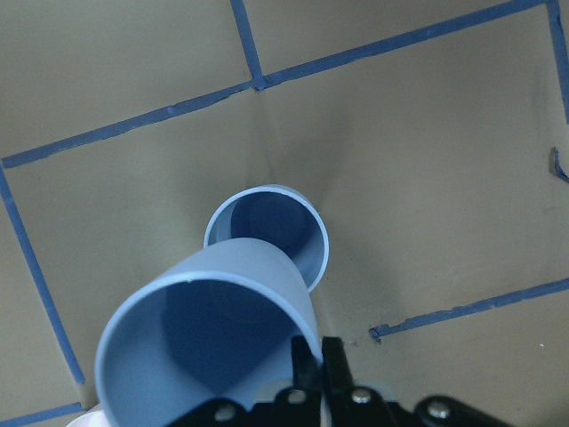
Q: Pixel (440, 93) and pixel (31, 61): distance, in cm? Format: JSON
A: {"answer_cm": 34.1}
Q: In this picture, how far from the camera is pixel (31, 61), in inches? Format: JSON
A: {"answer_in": 13.5}
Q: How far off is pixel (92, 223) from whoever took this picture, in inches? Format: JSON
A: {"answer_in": 14.3}
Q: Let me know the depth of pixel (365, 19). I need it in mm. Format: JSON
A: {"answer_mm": 328}
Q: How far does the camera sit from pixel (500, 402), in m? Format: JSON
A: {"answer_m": 0.376}
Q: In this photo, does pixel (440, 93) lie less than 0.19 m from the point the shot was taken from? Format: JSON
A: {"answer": false}
